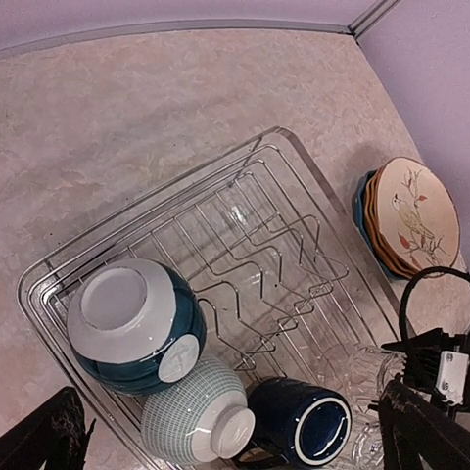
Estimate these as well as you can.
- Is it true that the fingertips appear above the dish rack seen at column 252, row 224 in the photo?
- No.
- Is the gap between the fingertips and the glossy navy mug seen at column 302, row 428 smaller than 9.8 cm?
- No.
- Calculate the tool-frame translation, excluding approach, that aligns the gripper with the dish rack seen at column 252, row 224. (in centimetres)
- 3.3 cm right and 9.2 cm down.
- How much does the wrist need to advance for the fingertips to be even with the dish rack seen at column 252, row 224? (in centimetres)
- ~33.4 cm.
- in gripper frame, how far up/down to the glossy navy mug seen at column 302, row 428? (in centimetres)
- 18.7 cm down.
